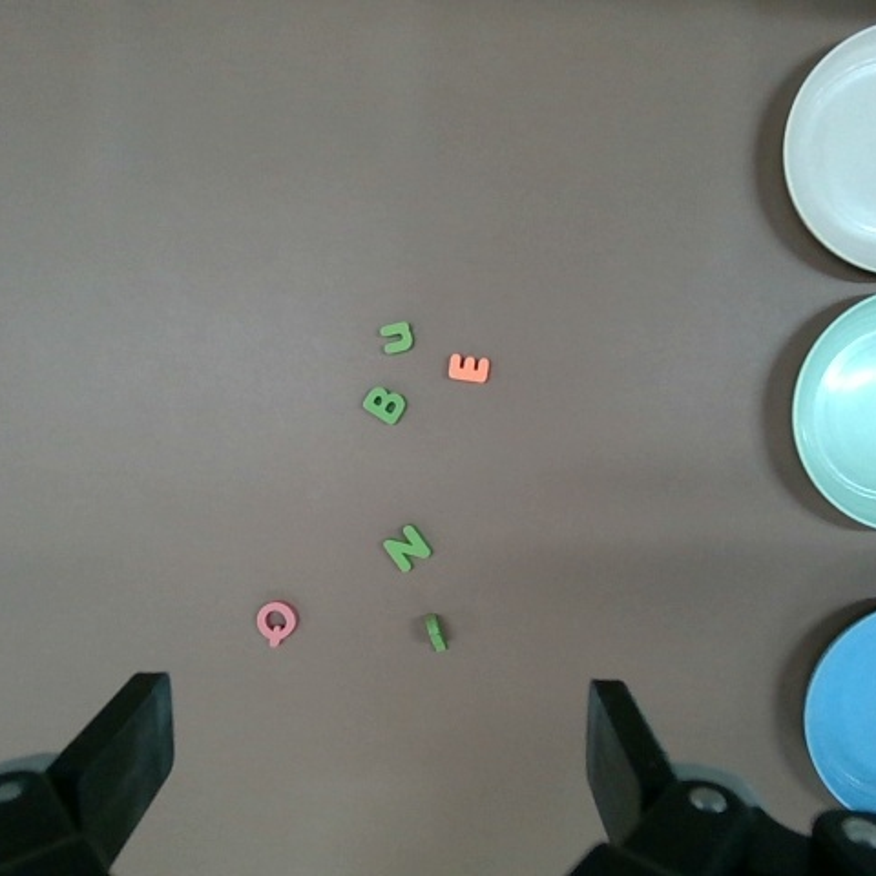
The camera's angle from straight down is 3 deg.
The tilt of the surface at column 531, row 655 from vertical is 90 deg.
